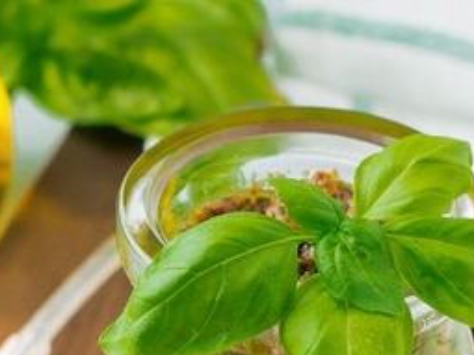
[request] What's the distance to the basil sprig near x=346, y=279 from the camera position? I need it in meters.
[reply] ~0.45 meters.
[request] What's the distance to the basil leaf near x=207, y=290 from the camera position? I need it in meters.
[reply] ~0.45 meters.
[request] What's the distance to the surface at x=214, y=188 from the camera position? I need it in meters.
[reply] ~0.50 meters.
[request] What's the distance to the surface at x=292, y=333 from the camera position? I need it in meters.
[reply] ~0.45 meters.
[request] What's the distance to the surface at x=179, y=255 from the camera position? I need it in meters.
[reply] ~0.45 meters.
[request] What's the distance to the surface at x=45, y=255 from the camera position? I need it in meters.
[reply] ~0.64 meters.
